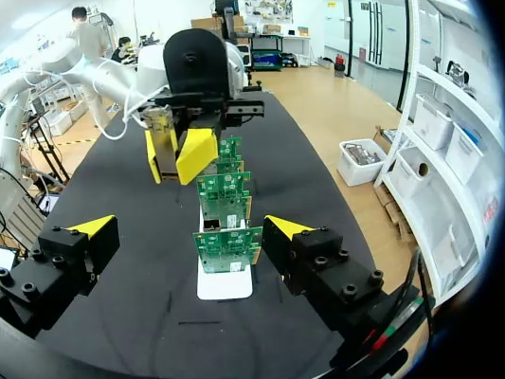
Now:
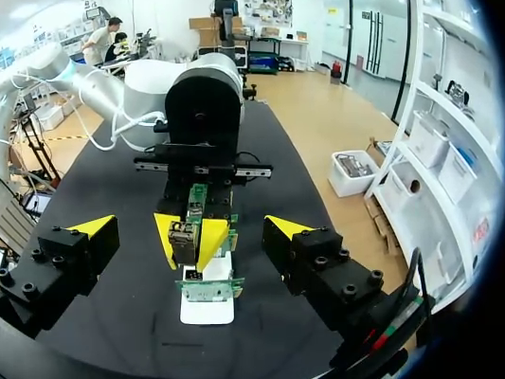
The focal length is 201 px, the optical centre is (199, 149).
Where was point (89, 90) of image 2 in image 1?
[102, 78]
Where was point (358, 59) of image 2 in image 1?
[360, 51]
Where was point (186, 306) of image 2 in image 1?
[203, 279]
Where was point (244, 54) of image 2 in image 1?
[248, 52]
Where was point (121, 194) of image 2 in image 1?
[135, 179]
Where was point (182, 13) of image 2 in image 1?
[184, 15]
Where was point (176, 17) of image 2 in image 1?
[178, 19]
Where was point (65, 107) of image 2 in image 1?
[73, 113]
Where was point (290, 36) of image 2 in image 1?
[292, 32]
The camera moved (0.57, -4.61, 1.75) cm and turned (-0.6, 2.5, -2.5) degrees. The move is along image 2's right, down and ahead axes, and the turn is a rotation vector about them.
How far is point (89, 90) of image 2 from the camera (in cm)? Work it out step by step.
Same point in image 1: (102, 78)
Lens distortion: too large to triangulate
Depth ≈ 36.1 cm
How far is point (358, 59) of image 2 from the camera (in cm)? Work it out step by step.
Same point in image 1: (360, 51)
Lens distortion: too large to triangulate
Depth ≈ 278.5 cm
